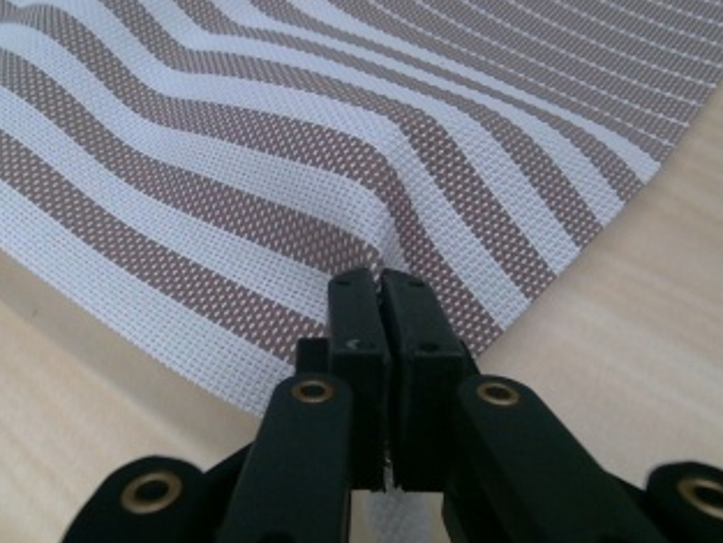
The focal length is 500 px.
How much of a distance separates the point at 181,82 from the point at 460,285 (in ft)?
0.383

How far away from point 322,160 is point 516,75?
0.100 meters

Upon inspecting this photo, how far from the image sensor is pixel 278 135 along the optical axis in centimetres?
13.5

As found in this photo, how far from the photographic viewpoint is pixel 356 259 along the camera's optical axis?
115mm

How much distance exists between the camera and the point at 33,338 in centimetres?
13.2

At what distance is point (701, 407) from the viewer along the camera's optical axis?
0.455ft

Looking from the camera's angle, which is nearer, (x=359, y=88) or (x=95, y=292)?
(x=95, y=292)

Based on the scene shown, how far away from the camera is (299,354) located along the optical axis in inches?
3.37

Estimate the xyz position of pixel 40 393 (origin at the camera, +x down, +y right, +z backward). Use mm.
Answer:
(32, -85, -126)

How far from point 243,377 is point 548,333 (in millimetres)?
86

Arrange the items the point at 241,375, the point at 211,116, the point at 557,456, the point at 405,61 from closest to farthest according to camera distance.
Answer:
the point at 557,456, the point at 241,375, the point at 211,116, the point at 405,61

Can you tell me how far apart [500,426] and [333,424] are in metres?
0.021

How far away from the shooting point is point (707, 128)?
18.2 centimetres

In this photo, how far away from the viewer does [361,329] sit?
81 millimetres

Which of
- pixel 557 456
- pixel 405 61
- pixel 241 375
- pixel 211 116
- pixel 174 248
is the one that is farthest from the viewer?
pixel 405 61

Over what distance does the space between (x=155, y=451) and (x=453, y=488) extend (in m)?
0.082

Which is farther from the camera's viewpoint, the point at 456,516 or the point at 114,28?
the point at 114,28

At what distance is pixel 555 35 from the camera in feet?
0.650

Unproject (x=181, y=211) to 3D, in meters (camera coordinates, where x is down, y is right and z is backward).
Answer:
(-0.017, -0.050, -0.136)

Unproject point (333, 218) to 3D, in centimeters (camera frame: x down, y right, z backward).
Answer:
(-1.2, -0.7, -11.8)

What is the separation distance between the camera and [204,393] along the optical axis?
0.122 m

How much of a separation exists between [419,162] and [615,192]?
0.064 m

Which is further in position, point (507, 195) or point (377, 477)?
point (507, 195)
